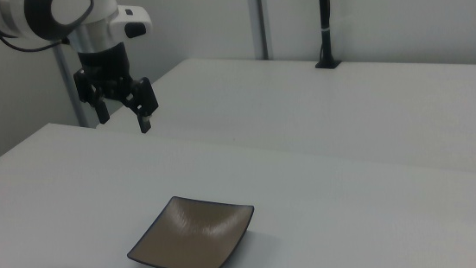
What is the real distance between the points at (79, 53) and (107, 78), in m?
0.059
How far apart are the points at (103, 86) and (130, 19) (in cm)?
13.5
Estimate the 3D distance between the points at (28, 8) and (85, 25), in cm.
11.6
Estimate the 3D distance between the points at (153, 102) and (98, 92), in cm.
9.8
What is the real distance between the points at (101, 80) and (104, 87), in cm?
4.4
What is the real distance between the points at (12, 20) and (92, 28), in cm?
12.4
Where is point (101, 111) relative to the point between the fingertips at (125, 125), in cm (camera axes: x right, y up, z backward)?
-4.4, 2.6, 0.0
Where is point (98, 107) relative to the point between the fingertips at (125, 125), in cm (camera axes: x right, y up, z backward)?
-4.8, 3.2, 0.9
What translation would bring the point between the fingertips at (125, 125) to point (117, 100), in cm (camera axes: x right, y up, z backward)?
-0.6, 3.8, 5.1
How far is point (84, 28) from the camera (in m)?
0.775
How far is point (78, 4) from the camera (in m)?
0.707
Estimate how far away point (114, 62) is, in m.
0.830
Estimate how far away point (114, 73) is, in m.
0.840
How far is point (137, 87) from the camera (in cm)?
84.7
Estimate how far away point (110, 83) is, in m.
0.874
